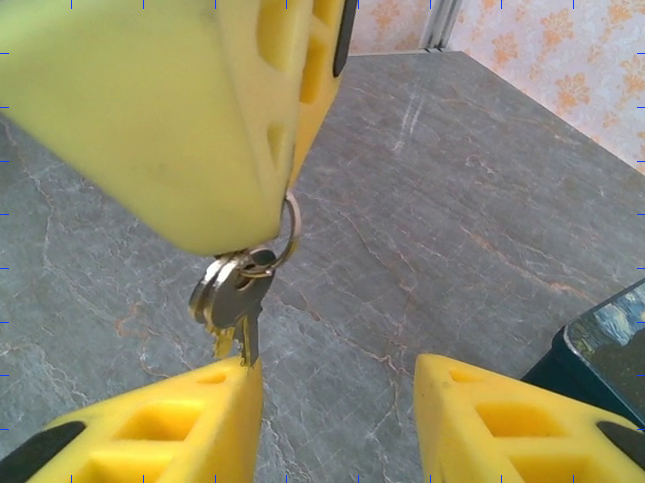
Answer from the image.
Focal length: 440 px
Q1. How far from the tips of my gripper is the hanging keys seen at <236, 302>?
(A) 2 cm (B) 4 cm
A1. B

